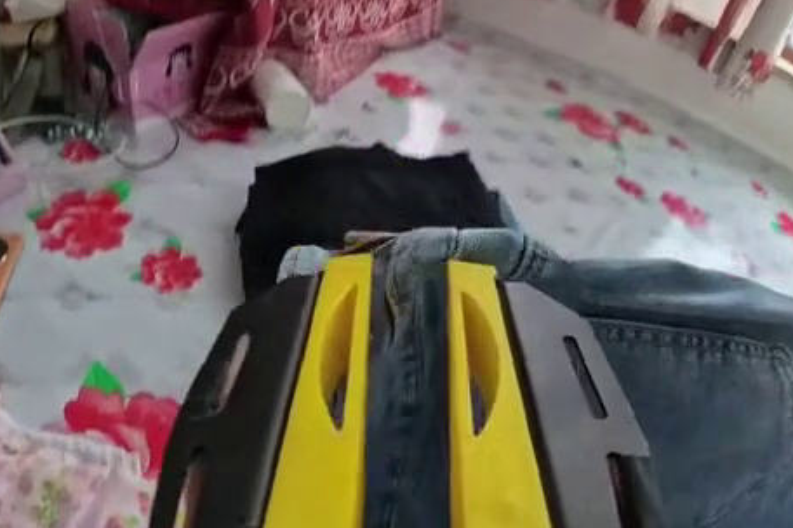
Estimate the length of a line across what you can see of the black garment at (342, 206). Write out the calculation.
Physical size ≈ 52.0 cm
Endpoints: (239, 235), (475, 169)
Apparent size = √((475 - 239)² + (235 - 169)²) = 245 px
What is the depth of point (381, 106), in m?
1.55
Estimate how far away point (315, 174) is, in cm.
97.9
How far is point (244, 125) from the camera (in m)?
1.27
